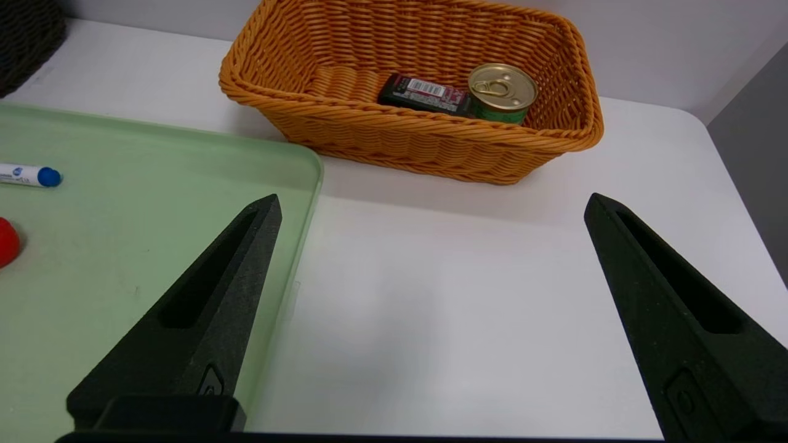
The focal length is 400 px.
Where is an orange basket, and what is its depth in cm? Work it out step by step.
Position in the image: (406, 133)
Opposite edges: (229, 51), (602, 111)
Size in pixels = sqrt((602 - 229)^2 + (111 - 51)^2) = 378 px
Physical size: about 29.3 cm
Depth = focal length * physical size / size in pixels = 400 * 29.3 / 378 = 31.0 cm
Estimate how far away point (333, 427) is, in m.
0.244
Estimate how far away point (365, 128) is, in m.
0.310
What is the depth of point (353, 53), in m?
0.430
